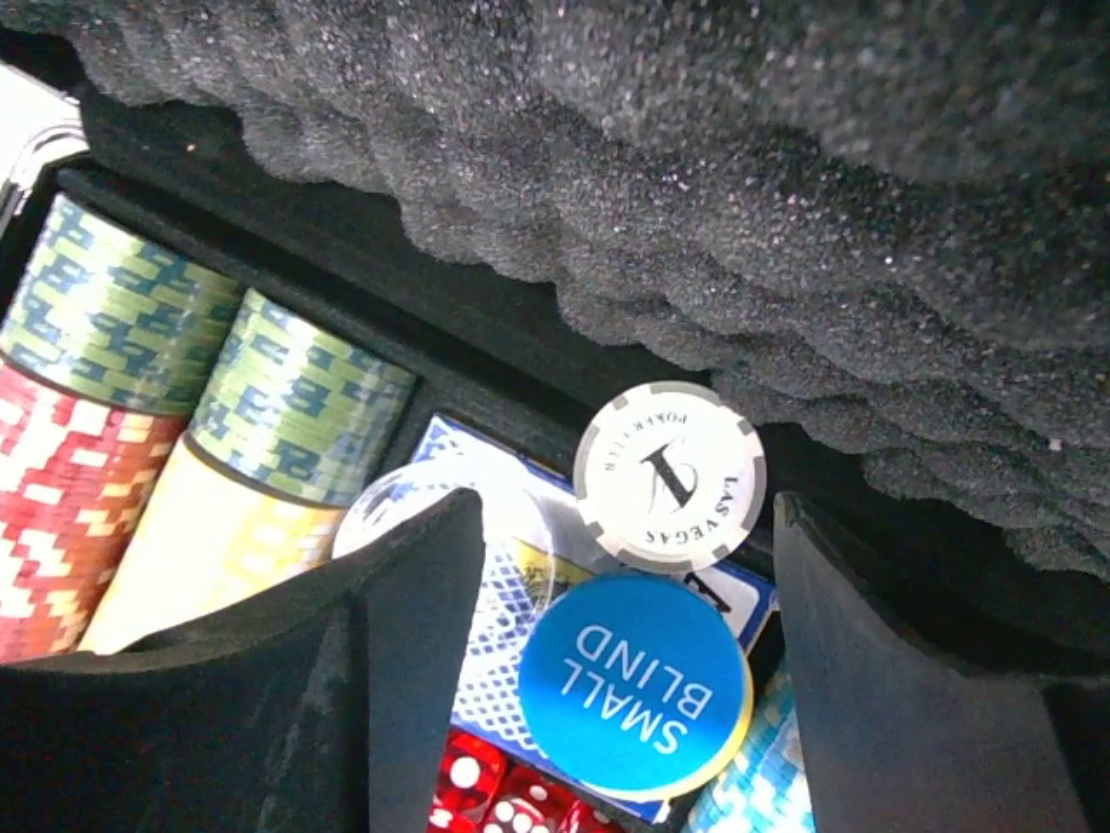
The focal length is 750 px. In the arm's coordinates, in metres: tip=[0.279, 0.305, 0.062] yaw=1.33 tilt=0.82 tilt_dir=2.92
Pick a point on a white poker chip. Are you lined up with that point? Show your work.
White poker chip: at (668, 467)
Going straight down, the gripper lands at: (626, 501)
Gap right in the image ≈ 0.009 m
Gap up in the image ≈ 0.006 m
Image right, in the arm's axes = (cos(yaw), sin(yaw)) = (cos(1.33), sin(1.33)) = (0.238, 0.971)
Image up, in the arm's axes = (-sin(yaw), cos(yaw)) = (-0.971, 0.238)
Move = gap right × image right + gap up × image up = 0.009 × (0.238, 0.971) + 0.006 × (-0.971, 0.238) = (-0.004, 0.010) m
Goal = tip + move = (0.279, 0.305) + (-0.004, 0.010) = (0.275, 0.315) m
Length of the move = √((-0.004)² + 0.010²) = 0.011 m
Lined up (within 0.02 m)? 0.011 < 0.02, so yes
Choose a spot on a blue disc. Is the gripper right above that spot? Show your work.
Blue disc: at (632, 675)
Going straight down, the gripper lands at: (626, 501)
Gap right in the image ≈ 0.001 m
Gap up in the image ≈ -0.040 m
Image right, in the arm's axes = (cos(yaw), sin(yaw)) = (cos(1.33), sin(1.33)) = (0.238, 0.971)
Image up, in the arm's axes = (-sin(yaw), cos(yaw)) = (-0.971, 0.238)
Move = gap right × image right + gap up × image up = 0.001 × (0.238, 0.971) + (-0.040) × (-0.971, 0.238) = (0.039, -0.009) m
Goal = tip + move = (0.279, 0.305) + (0.039, -0.009) = (0.318, 0.296) m
Length of the move = √(0.039² + (-0.009)²) = 0.040 m
Lined up (within 0.02 m)? 0.040 ≥ 0.02, so no
